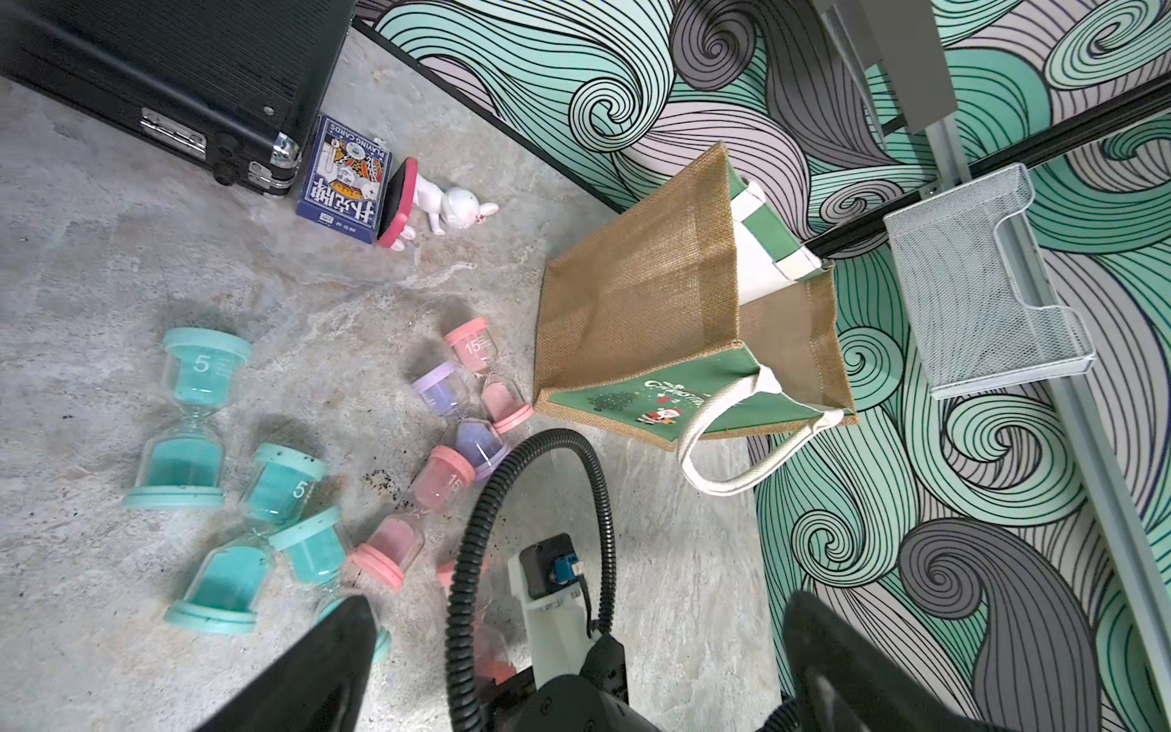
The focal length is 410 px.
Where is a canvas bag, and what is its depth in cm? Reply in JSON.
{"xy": [689, 346], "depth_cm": 32.6}
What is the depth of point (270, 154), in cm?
28.7
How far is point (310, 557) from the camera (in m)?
0.270
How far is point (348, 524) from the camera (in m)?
0.312
